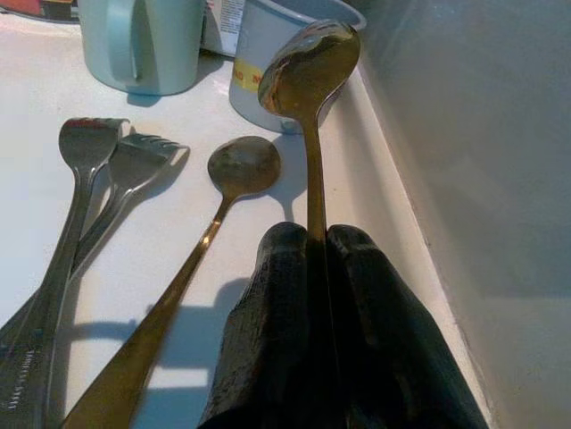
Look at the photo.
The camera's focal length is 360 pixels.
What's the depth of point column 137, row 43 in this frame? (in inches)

roughly 8.5 inches

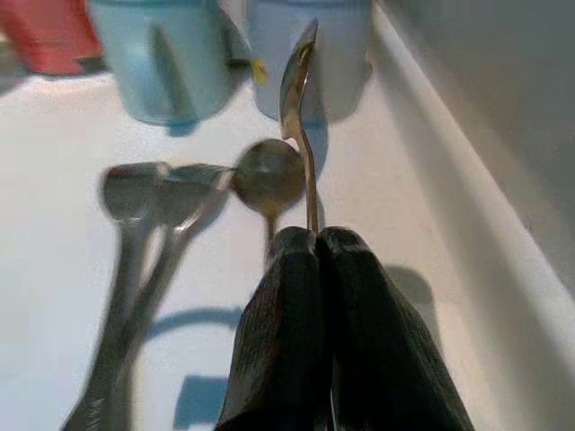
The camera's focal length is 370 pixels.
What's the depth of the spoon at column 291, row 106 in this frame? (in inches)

roughly 6.0 inches

